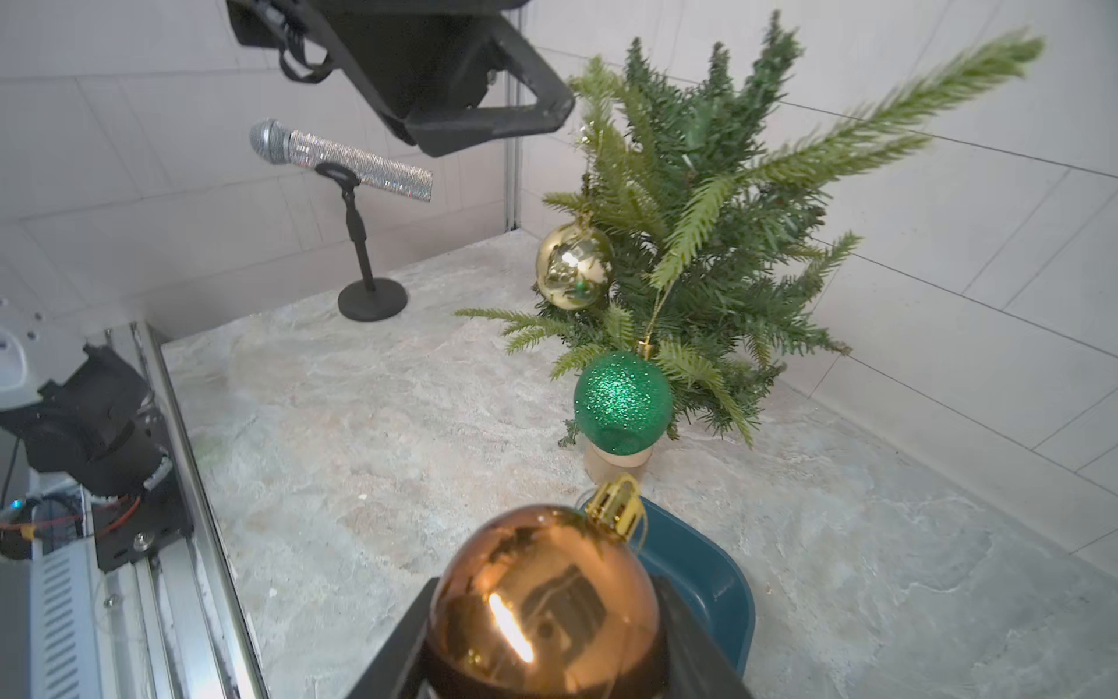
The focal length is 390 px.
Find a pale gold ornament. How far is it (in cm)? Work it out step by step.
Location: (576, 253)
Edge pixels: (536, 265), (612, 265)
Size in pixels = 612 - 536 = 76 px
Actual size ≈ 5.3 cm
Distance = focal length × actual size / size in pixels = 390 × 5.3 / 76 = 27.2 cm
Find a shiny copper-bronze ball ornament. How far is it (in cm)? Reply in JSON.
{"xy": [545, 610], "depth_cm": 7.0}
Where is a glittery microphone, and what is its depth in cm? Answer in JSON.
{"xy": [285, 147], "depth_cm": 51.8}
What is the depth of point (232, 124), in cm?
58.2
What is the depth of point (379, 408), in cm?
53.3
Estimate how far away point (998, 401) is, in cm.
47.1
